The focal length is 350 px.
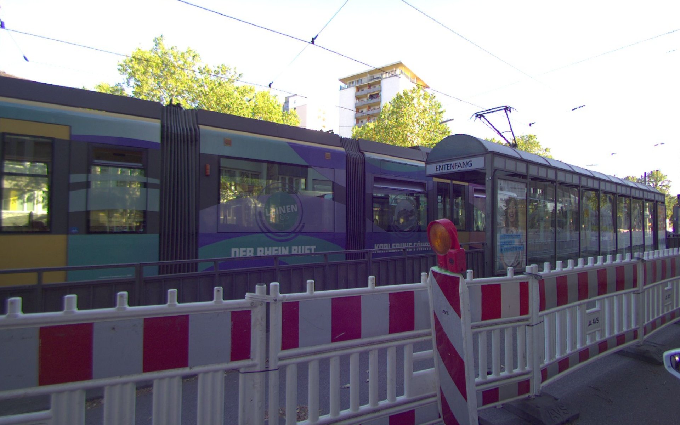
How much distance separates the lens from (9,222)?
4474mm

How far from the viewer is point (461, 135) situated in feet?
23.5

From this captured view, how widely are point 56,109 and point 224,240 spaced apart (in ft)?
9.36

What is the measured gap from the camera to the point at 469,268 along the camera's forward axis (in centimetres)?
635

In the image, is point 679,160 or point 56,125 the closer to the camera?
point 56,125

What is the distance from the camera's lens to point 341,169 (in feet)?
24.3

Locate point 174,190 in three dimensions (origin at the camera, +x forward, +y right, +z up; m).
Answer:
(5.51, -2.65, 0.38)

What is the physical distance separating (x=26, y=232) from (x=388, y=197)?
6312mm

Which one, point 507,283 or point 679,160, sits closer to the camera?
point 507,283

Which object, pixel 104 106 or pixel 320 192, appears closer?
pixel 104 106

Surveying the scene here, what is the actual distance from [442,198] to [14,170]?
8286 mm

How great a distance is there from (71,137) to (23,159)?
0.59m

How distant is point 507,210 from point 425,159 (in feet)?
6.59

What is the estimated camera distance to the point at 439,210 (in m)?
9.20

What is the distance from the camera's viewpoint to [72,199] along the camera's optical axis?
4817mm

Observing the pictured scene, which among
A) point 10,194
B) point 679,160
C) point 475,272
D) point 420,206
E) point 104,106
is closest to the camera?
point 10,194

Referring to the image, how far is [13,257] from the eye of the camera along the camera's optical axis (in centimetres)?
448

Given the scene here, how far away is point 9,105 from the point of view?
4.48 m

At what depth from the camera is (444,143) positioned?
7470mm

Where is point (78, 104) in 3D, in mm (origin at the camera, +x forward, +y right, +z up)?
(5017, -3804, 1532)

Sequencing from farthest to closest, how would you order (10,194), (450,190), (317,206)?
(450,190) > (317,206) > (10,194)

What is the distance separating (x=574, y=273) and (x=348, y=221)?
4679 millimetres

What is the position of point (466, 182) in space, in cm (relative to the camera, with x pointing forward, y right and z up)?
(996, 353, 89)
